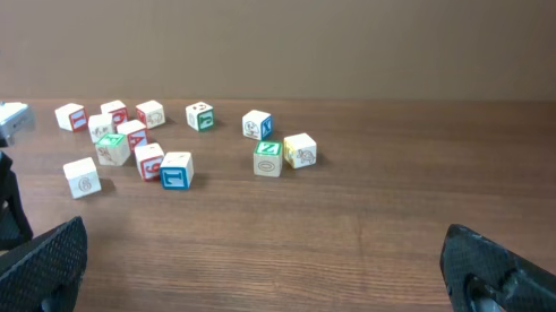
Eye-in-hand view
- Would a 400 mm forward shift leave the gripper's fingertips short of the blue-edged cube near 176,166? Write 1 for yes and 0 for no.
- 0
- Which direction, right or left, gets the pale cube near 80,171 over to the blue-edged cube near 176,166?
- right
